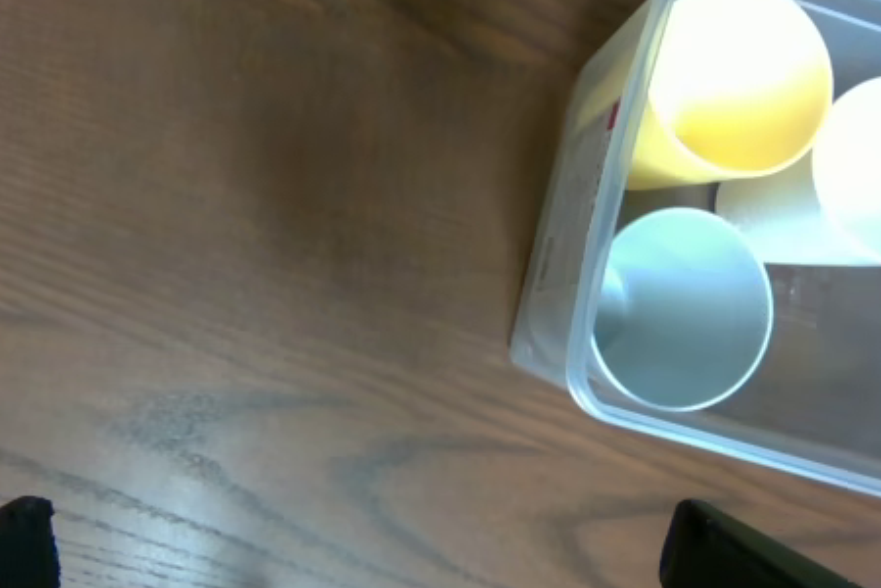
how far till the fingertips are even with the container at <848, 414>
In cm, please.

21.1 cm from the fingertips.

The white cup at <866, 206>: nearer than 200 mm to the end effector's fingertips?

No.

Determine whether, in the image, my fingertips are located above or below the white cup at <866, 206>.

The fingertips appear below the white cup at <866, 206> in the image.

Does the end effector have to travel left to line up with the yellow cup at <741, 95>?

No.

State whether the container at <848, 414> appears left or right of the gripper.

Confirmed: right.

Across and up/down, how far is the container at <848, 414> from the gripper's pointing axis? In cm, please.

Move 26.9 cm right and 12.9 cm down.

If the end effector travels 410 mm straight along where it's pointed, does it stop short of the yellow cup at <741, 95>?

No.

